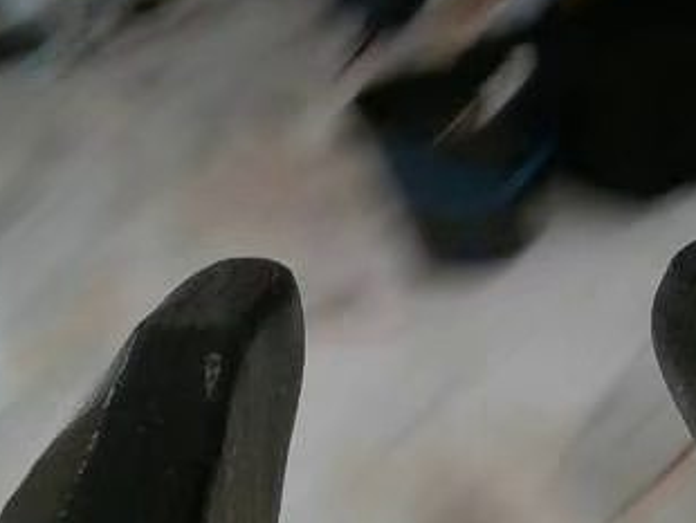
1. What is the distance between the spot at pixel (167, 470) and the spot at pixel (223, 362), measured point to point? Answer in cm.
1.3
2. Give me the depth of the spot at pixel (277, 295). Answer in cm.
9.3
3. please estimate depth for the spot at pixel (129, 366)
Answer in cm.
7.4
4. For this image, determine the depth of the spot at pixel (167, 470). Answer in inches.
2.6
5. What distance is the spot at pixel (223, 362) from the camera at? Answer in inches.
3.0
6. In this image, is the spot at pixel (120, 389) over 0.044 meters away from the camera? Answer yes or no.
Yes
